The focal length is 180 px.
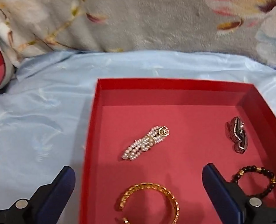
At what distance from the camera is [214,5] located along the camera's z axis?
260 mm

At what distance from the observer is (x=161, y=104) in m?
0.26

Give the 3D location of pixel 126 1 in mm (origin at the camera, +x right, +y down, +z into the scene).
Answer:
(-20, -195, 272)

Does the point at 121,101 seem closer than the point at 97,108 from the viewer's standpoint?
No

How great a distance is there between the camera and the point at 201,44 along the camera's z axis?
1.110 ft

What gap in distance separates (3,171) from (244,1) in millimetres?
464

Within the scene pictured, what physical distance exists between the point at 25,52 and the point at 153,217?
41.7 cm

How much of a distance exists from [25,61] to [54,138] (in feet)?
0.85

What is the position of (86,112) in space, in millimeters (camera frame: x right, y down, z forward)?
(-74, 0, 249)

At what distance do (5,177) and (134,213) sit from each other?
165 millimetres

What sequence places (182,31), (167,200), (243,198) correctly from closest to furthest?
1. (243,198)
2. (167,200)
3. (182,31)

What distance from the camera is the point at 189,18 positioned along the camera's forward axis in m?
0.29

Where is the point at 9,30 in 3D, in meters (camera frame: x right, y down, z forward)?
(-0.300, -0.192, 0.308)

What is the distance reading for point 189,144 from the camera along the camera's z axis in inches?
8.61

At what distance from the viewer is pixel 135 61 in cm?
33.0

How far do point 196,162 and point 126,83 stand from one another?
135 mm

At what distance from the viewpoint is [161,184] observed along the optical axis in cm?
18.1

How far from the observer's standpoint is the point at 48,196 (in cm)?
7.6

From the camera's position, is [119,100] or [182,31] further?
[182,31]

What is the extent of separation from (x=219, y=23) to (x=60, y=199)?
36.1 cm

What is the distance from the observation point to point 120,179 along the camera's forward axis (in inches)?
7.22

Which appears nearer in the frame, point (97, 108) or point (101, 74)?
point (97, 108)

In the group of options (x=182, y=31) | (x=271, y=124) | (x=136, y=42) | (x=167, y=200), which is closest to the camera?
(x=167, y=200)
